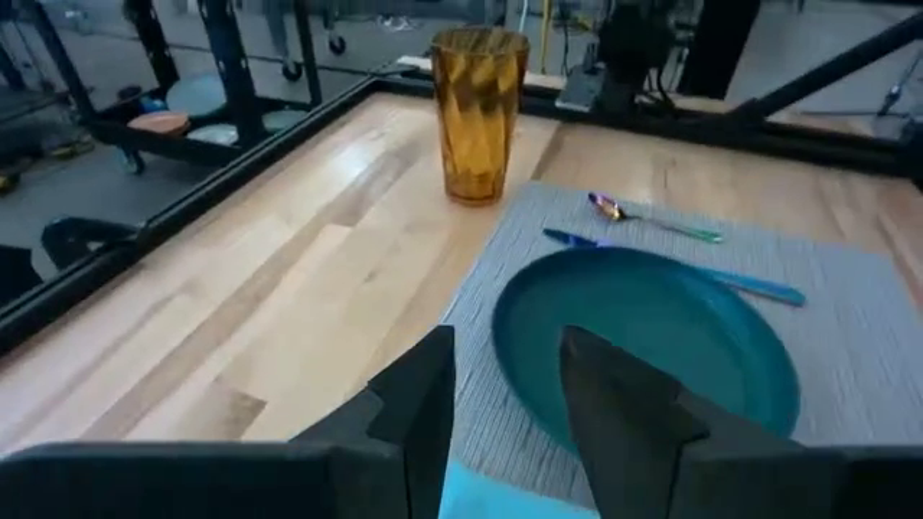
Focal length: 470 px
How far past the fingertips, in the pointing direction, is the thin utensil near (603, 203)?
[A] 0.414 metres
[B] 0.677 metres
[A]
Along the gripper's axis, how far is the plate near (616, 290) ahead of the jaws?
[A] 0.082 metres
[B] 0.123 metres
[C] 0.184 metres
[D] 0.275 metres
[D]
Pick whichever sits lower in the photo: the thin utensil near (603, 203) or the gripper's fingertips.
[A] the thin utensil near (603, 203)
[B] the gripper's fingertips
[B]
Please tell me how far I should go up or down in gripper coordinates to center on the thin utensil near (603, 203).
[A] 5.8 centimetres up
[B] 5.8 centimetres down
[B]
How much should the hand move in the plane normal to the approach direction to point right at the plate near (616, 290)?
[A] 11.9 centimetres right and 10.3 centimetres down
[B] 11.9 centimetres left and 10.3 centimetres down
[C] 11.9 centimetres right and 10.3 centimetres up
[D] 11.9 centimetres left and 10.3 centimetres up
[A]
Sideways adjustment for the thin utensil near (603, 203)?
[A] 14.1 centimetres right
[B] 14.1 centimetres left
[A]
